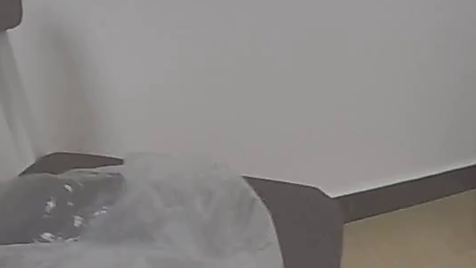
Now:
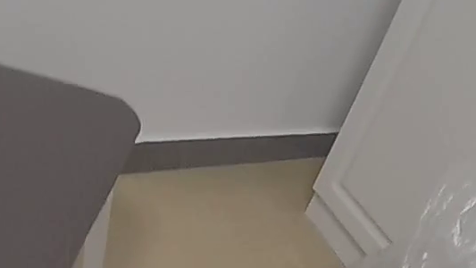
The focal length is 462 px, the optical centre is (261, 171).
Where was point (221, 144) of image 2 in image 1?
[387, 190]
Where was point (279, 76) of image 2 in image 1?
[437, 112]
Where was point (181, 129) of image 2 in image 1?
[350, 183]
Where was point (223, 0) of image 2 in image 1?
[373, 48]
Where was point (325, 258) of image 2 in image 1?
out of view
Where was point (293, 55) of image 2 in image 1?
[447, 89]
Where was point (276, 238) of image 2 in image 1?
out of view
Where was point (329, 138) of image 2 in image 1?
out of view
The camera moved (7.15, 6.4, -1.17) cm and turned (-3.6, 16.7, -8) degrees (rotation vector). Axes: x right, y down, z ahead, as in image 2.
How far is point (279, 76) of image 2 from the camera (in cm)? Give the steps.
Same point in image 1: (437, 112)
Lens distortion: too large to triangulate
Depth by eye: about 112.1 cm
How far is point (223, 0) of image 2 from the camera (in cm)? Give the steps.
Same point in image 1: (373, 48)
Lens distortion: too large to triangulate
Depth by eye: about 90.2 cm
